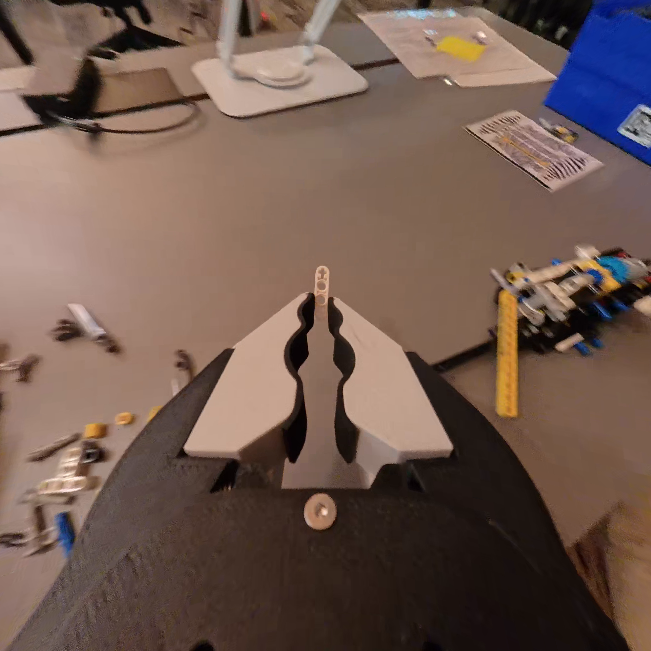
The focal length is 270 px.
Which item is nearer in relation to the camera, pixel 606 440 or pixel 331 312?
pixel 331 312

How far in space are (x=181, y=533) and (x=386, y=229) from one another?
28.0 centimetres

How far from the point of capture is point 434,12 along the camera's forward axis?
1.885ft

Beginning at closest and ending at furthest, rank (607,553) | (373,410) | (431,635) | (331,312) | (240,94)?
(431,635) < (373,410) < (331,312) < (607,553) < (240,94)

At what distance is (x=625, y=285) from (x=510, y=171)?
0.655ft

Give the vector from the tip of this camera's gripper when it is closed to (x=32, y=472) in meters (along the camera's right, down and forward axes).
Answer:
(-0.178, 0.104, 0.013)

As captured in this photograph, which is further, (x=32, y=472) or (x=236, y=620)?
(x=32, y=472)

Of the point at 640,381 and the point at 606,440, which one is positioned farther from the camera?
the point at 640,381

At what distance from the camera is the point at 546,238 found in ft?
0.923

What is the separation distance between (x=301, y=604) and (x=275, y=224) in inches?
10.88

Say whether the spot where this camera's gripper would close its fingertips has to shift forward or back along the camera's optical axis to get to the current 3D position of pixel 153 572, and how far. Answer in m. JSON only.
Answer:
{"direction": "back", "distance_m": 0.110}

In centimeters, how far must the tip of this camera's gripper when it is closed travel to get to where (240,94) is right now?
40.0

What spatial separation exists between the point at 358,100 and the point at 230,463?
49.2 centimetres

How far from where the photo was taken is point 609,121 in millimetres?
361

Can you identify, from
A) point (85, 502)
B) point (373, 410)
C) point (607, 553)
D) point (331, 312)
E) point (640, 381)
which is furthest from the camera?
point (640, 381)

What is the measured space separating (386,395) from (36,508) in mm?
216

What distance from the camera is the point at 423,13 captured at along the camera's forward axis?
0.568 meters

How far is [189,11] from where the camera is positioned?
232.3cm

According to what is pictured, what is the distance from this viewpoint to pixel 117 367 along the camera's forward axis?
0.651 ft

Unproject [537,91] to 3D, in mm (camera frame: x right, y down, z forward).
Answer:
(335, -370, 432)

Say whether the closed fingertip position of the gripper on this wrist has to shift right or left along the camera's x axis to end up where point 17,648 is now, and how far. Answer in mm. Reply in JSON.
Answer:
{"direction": "left", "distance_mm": 44}

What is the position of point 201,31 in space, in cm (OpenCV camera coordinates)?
(-97.9, -231.4, 215.1)

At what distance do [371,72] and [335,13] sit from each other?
315.0 centimetres

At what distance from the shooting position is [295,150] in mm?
332

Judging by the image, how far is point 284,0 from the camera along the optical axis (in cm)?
254.3

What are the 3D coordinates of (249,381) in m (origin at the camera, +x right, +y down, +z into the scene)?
(-0.023, 0.017, 0.083)

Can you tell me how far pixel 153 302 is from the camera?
22.5cm
